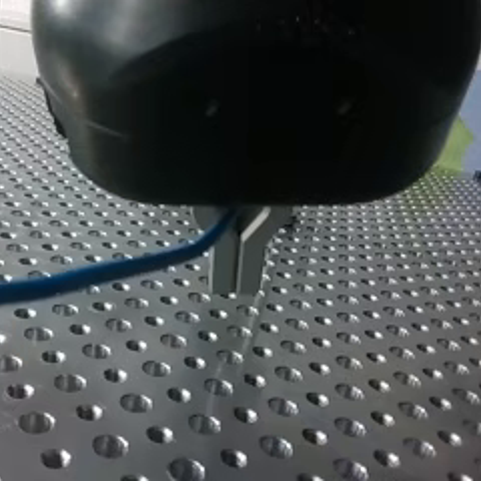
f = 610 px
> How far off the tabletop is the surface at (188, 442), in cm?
0.0
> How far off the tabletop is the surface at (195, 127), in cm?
8.7
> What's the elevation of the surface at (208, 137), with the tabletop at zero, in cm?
8.6
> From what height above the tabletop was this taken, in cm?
10.0
